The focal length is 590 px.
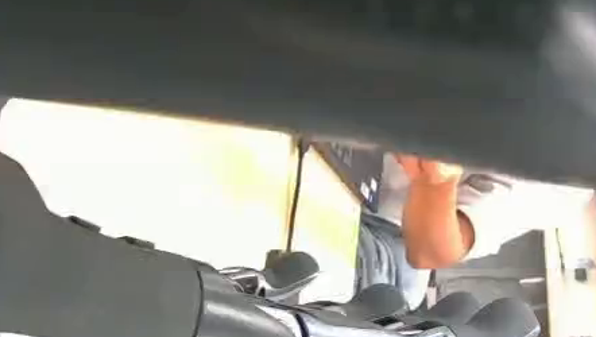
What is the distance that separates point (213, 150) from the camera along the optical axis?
0.538 meters

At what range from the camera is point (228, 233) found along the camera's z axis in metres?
0.536

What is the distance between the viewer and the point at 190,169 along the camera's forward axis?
1.665 feet

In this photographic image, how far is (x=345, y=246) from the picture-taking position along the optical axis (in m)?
0.733

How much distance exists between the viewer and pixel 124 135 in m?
0.454

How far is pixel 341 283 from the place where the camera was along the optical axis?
71.0cm

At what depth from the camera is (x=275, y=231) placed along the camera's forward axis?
60.3cm

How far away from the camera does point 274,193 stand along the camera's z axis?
2.014ft

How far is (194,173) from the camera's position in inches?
20.12
